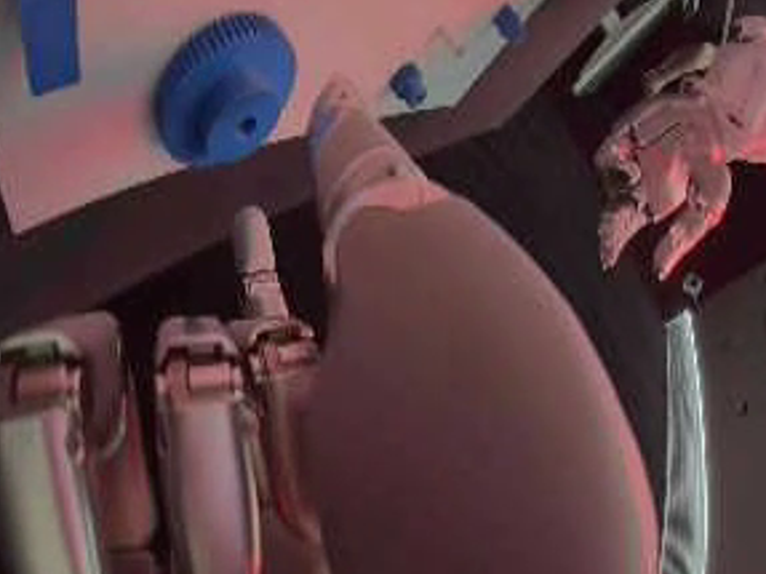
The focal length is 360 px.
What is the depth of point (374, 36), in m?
0.19
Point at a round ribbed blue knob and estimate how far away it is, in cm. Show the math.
Pixel: (230, 81)
Endpoints: (187, 164), (261, 16)
Span in pixels = √((261 − 187)² + (164 − 16)²) = 165 px
Physical span ≈ 5.6 cm
Distance = focal length × physical span / span in pixels = 360 × 5.6 / 165 = 12.2 cm
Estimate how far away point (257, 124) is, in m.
0.14
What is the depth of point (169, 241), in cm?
22.8
